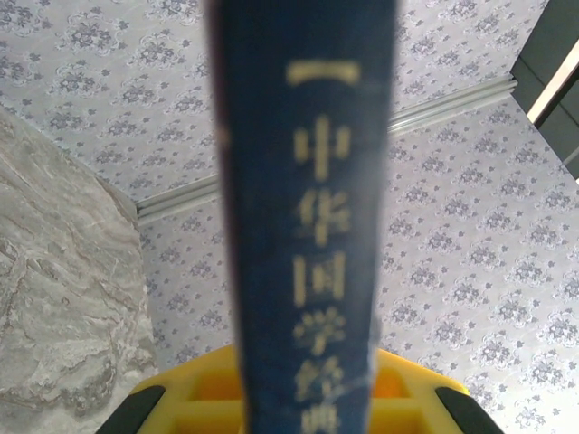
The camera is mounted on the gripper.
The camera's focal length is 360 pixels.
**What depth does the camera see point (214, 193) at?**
0.867 metres

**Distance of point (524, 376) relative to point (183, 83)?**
0.812 metres

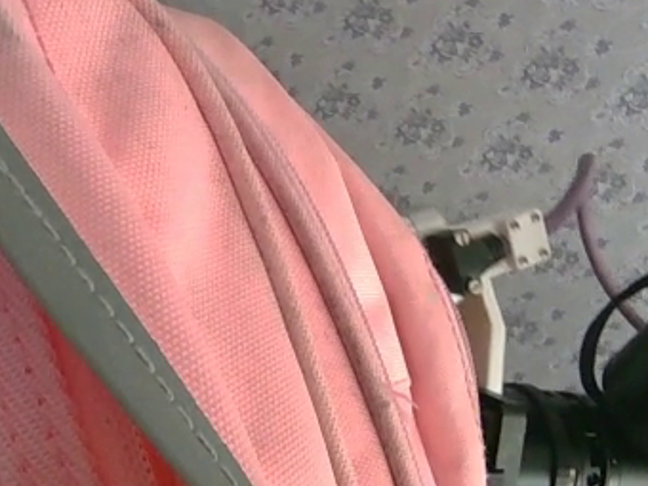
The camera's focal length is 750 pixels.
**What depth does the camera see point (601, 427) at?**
0.300 metres

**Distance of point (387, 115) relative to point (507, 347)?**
0.278 metres

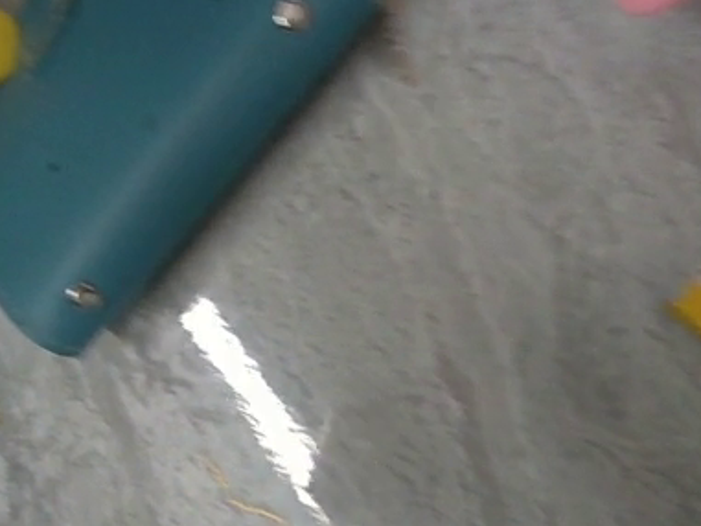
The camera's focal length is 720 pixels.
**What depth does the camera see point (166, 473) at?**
0.168 metres

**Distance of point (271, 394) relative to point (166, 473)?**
0.034 metres

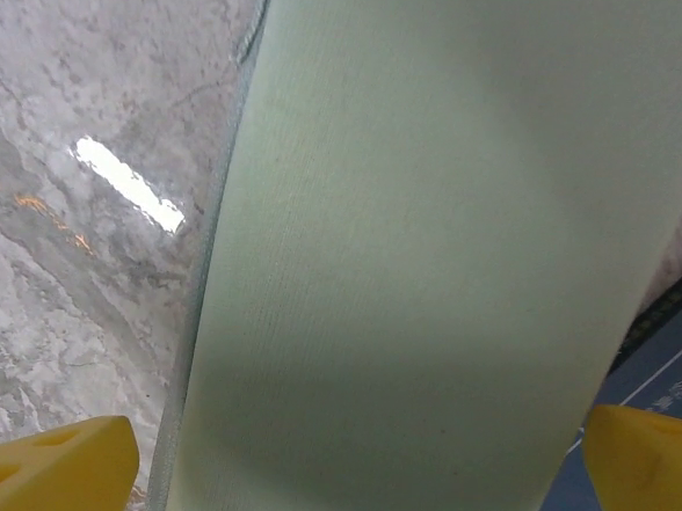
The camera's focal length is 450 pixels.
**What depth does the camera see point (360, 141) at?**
0.064 metres

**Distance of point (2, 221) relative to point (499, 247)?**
0.116 metres

